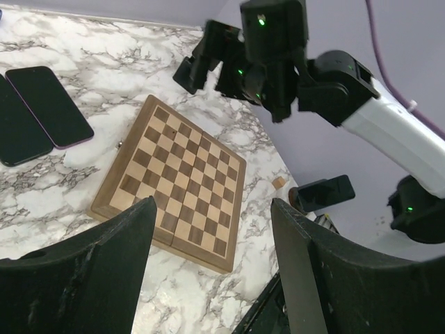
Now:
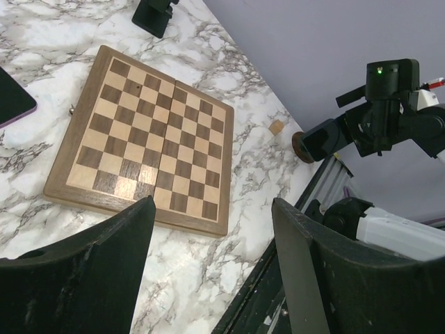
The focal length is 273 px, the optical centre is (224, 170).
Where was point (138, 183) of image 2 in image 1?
[165, 213]
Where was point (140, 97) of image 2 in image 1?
[174, 141]
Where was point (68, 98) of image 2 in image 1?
[117, 132]
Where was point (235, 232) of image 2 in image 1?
[237, 271]
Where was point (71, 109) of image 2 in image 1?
[119, 142]
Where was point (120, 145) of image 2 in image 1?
[155, 178]
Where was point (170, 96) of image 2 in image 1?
[197, 143]
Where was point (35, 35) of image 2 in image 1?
[99, 79]
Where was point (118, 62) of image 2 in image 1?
[160, 110]
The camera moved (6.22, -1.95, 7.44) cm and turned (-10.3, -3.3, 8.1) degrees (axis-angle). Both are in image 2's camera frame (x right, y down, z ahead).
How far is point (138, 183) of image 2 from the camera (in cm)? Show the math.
Same point in image 1: (165, 213)
Lens distortion: small
Corrected for the turn = (165, 213) rotated by (10.3, 3.3, -8.1) degrees = (185, 170)
Shift in x = 185 - 138 = 47 px
Pixels from centre = 185 - 224 = -39 px
Depth = (focal length × move right - pixels from centre × move ahead) / shift = (273 × 6.22 - (-39) × 7.44) / 47 = (1698.06 - (-290.16)) / 47 = 1988.22 / 47 = 42.3 cm
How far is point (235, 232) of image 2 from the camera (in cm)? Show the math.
Same point in image 1: (237, 271)
Lens distortion: small
Corrected for the turn = (237, 271) rotated by (10.3, 3.3, -8.1) degrees = (262, 215)
Shift in x = 262 - 235 = 27 px
Pixels from centre = 262 - 224 = 38 px
Depth = (focal length × move right - pixels from centre × move ahead) / shift = (273 × 6.22 - 38 × 7.44) / 27 = (1698.06 - 282.72) / 27 = 1415.34 / 27 = 52.4 cm
